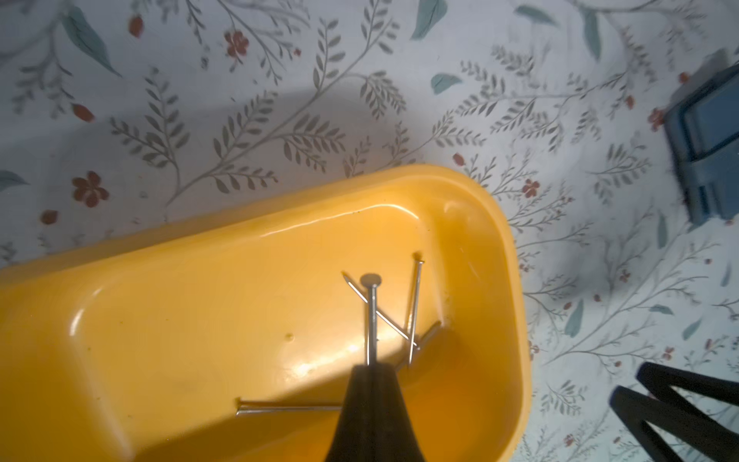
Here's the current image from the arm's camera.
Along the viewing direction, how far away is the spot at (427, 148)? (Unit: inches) I'd estimate 6.8 in.
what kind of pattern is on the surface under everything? it has a print of leafy branches with small reddish flowers on a pale background.
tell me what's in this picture a gripper reaches into a yellow plastic tray holding a few metal nails, on a surface with a leafy floral print.
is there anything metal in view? yes, some nails
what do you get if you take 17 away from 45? you get 28.
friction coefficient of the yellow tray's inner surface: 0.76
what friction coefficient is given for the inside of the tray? it's given as 0.76.
